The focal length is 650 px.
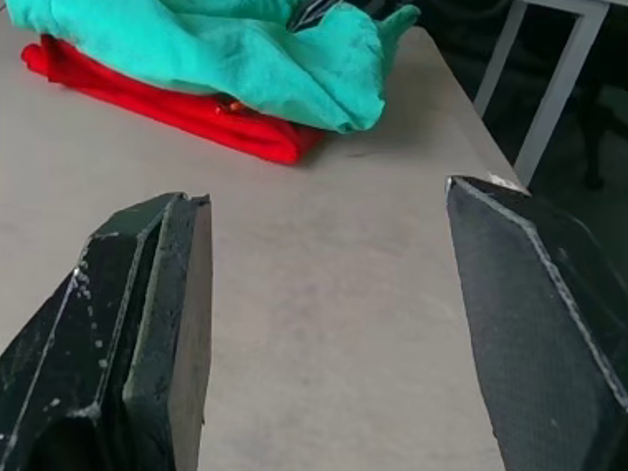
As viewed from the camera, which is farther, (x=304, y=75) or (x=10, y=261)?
(x=304, y=75)

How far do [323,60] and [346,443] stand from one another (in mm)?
235

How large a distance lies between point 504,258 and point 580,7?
133.3 cm

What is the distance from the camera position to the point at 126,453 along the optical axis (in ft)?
0.20

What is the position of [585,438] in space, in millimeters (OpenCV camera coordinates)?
(25, 19, 65)

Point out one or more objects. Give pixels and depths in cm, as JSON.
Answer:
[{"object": "t-shirt", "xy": [169, 101], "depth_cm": 37.7}]

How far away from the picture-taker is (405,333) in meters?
0.28

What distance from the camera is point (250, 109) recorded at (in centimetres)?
37.5

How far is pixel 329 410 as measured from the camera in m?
0.24

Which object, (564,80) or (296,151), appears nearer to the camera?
(296,151)

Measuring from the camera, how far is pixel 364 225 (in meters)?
0.34

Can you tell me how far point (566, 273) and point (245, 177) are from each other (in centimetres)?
29.3

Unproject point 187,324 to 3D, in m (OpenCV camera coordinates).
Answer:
(-0.014, 0.010, 0.070)

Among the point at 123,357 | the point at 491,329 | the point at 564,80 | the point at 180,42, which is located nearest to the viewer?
the point at 123,357

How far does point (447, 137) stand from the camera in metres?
0.44

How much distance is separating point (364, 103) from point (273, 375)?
0.562ft

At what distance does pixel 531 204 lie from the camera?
0.08m

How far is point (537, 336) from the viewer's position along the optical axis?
7.3cm
